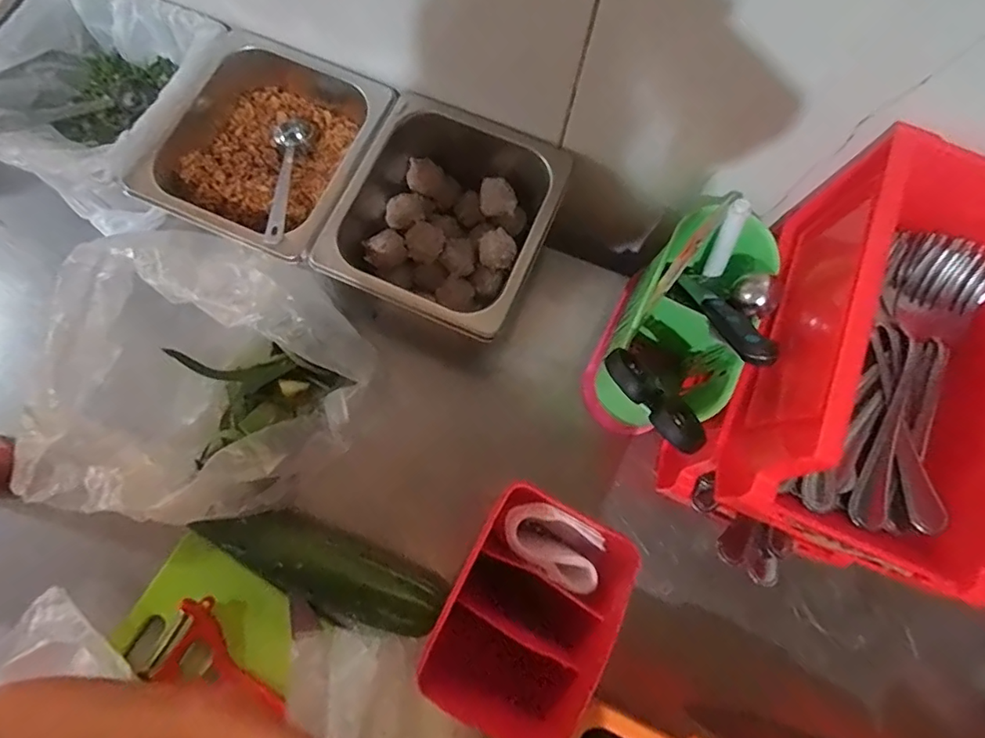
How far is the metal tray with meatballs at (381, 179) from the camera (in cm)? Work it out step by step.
Endpoints: (487, 118), (399, 309)
True size ≈ 18.0 cm
Size in the image = √((487 − 399)² + (309 − 118)²) = 210 px
Focal length ≈ 550 px
Distance = focal length × true size ÷ size in the image = 550 × 18.0 ÷ 210 = 47.1 cm
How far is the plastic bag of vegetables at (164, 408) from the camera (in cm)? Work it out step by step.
Endpoints: (30, 379), (370, 377)
True size ≈ 25.7 cm
Size in the image = √((370 − 30)² + (379 − 377)²) = 340 px
Distance = focal length × true size ÷ size in the image = 550 × 25.7 ÷ 340 = 41.6 cm
